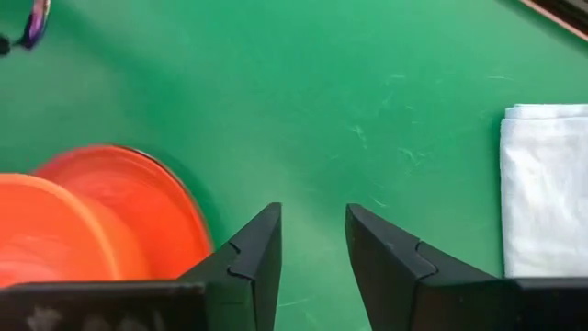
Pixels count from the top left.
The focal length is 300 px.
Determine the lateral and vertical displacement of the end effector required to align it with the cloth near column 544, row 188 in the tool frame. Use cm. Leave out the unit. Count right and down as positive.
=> (19.7, 4.8)
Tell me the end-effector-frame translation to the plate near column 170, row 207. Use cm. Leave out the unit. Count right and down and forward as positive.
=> (-13.2, 8.6, 16.5)
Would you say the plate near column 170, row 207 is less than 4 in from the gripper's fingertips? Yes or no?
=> No
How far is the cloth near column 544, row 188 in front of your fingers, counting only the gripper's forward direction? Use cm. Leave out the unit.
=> 12.8
